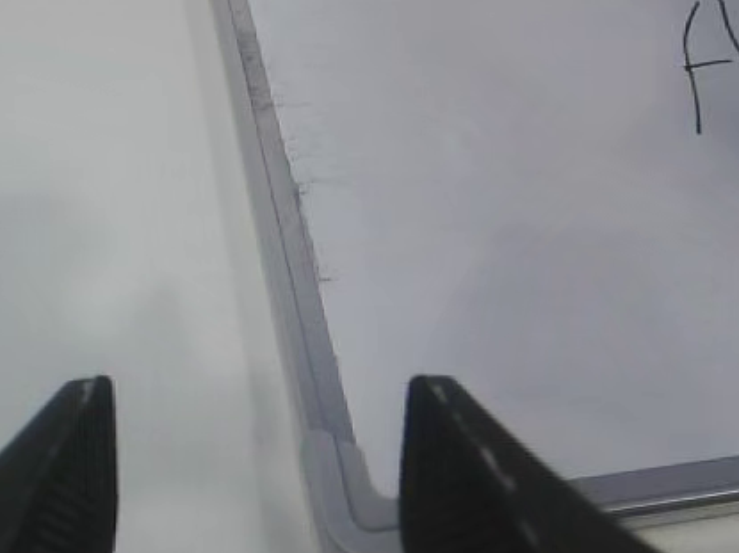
Depth to the board at (474,168), please. (Unit: centimetres)
39.9 cm
Relative to the gripper, is the board at (474,168) on the left? Yes or no?
no
